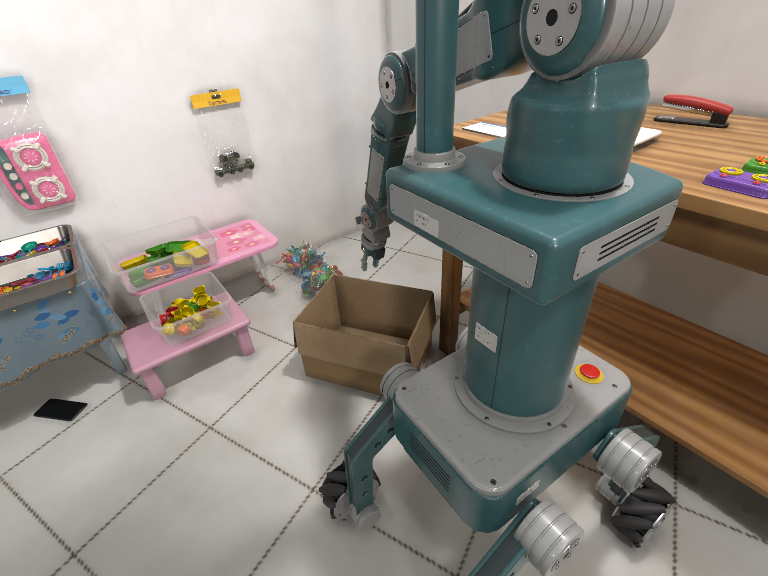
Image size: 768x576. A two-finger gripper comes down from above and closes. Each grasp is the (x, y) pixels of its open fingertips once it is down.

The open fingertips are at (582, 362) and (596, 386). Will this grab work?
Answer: Yes

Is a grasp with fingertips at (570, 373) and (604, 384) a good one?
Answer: No

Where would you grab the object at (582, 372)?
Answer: [[572, 368], [606, 380]]

